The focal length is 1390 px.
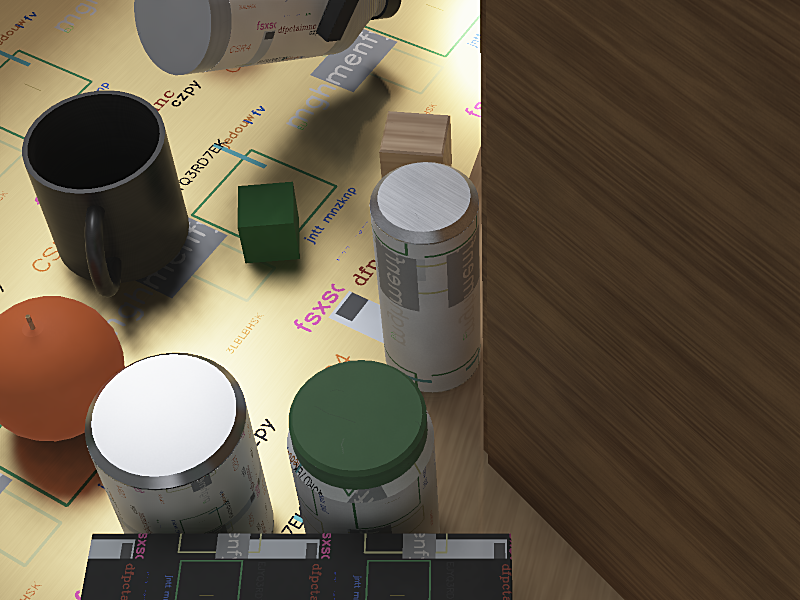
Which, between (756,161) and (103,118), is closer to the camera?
(756,161)

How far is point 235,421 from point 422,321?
125 millimetres

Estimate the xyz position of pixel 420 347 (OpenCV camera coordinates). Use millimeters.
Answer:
(11, 25, 725)

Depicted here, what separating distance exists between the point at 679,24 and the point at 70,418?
1.390 feet

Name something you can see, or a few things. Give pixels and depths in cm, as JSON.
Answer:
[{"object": "cube", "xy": [268, 222], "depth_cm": 80.3}]

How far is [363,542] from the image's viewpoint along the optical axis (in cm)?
61.5

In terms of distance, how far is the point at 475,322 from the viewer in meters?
0.73

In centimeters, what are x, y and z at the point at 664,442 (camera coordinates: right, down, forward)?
(10.6, 5.7, 55.9)

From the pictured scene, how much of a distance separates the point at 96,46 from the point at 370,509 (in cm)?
46.9

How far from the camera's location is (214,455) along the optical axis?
0.62 metres

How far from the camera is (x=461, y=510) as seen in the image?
71.7cm

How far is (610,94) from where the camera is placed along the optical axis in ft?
1.50

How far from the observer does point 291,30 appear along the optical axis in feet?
2.67

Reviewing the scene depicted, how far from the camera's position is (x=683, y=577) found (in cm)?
61.3

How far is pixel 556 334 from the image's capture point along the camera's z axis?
1.920ft

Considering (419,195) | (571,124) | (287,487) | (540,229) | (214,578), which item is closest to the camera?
(571,124)

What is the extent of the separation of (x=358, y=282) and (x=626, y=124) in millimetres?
372

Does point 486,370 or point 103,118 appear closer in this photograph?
point 486,370
